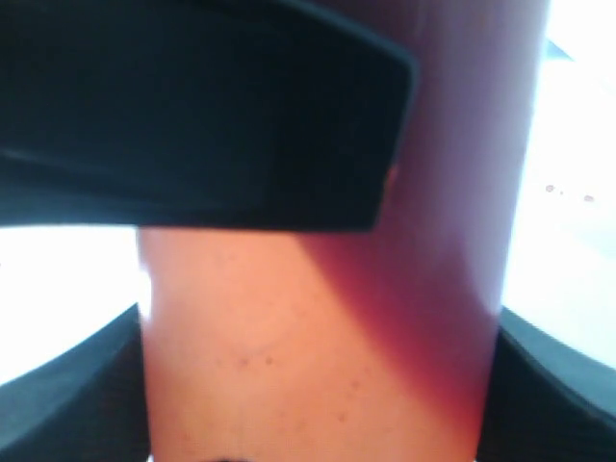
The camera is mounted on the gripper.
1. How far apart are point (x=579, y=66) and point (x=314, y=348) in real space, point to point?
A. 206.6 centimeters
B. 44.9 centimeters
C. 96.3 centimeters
B
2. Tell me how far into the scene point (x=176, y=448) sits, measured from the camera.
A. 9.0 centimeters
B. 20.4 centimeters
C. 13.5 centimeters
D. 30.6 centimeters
A
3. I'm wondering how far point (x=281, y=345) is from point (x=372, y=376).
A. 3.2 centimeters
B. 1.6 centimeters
B
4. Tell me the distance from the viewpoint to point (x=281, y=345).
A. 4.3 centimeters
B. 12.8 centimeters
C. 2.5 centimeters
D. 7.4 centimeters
D
